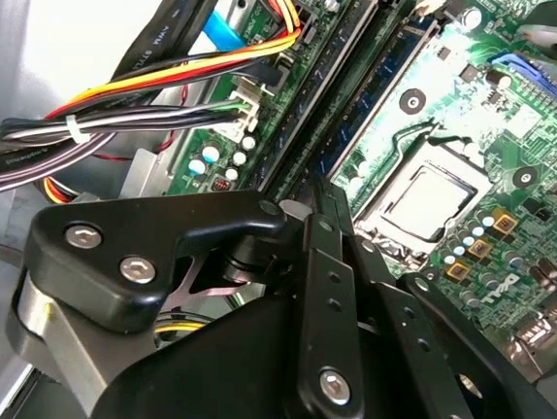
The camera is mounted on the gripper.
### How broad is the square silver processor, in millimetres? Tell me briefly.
Just about 55mm.

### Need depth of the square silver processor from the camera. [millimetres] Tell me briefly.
That's 192mm.

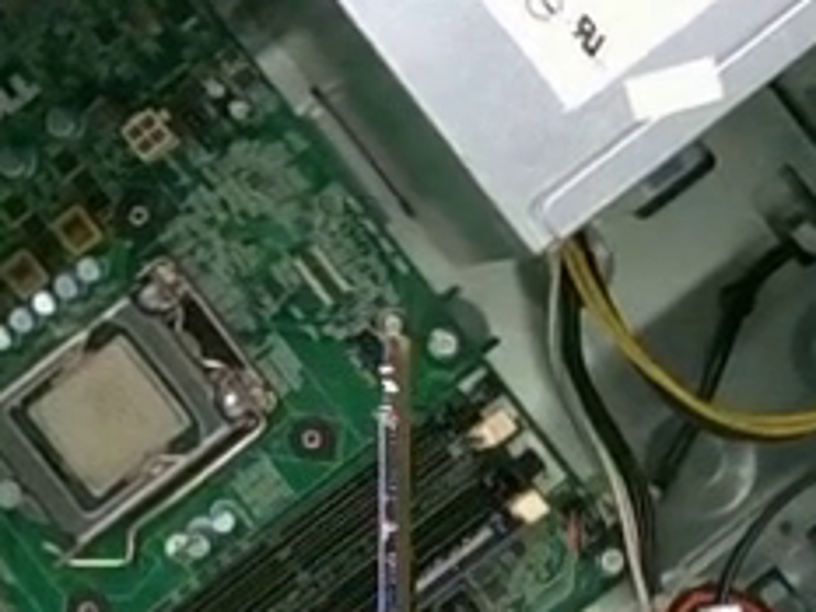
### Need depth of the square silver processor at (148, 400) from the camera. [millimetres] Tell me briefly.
That's 363mm.

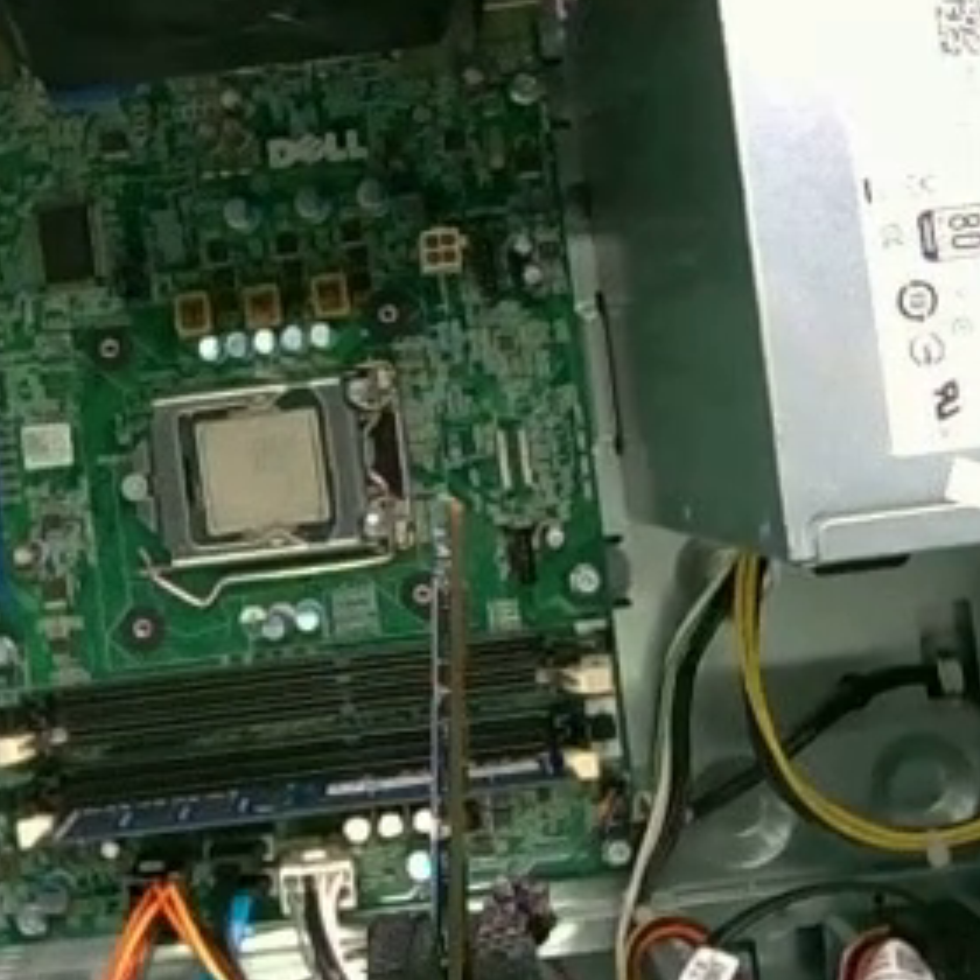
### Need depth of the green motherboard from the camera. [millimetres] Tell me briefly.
That's 370mm.

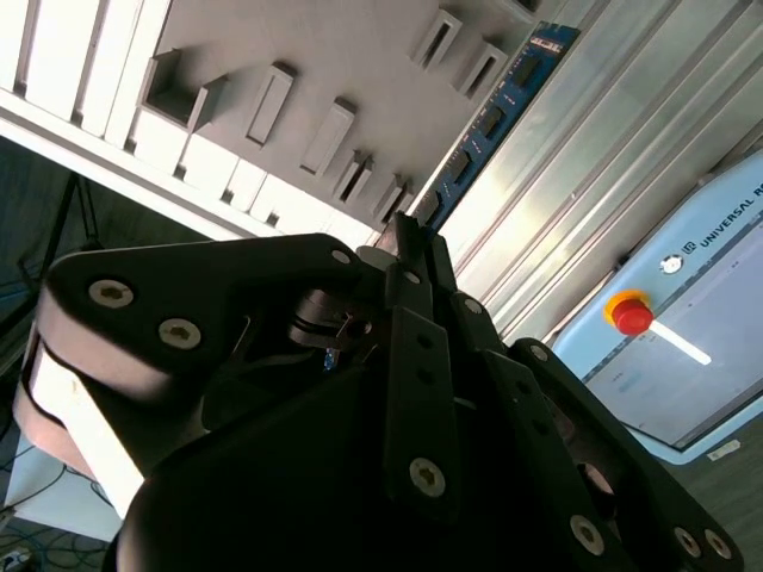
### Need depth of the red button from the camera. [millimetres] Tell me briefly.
That's 373mm.

